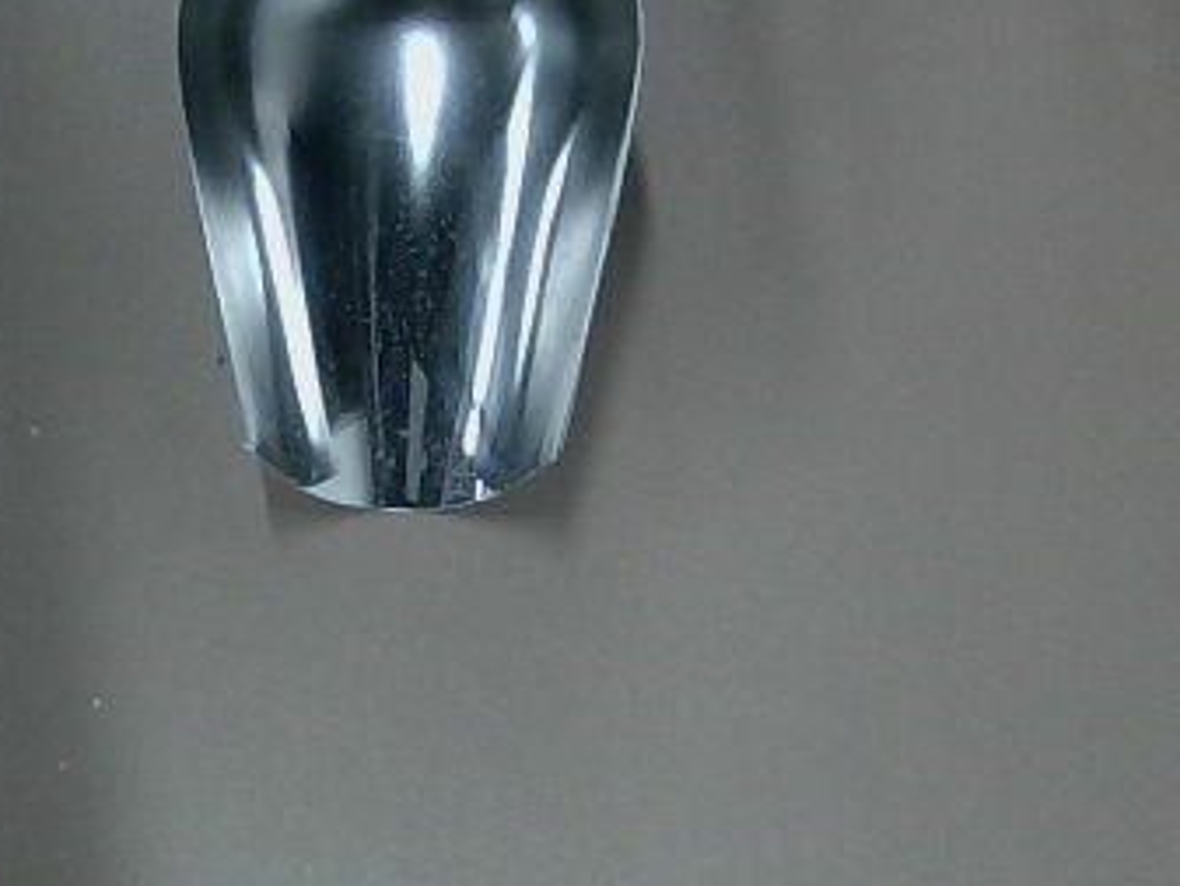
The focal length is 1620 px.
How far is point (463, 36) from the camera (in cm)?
33.2
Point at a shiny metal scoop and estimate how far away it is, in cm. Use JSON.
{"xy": [407, 19], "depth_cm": 33.1}
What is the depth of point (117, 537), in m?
0.37
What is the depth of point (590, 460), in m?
0.37
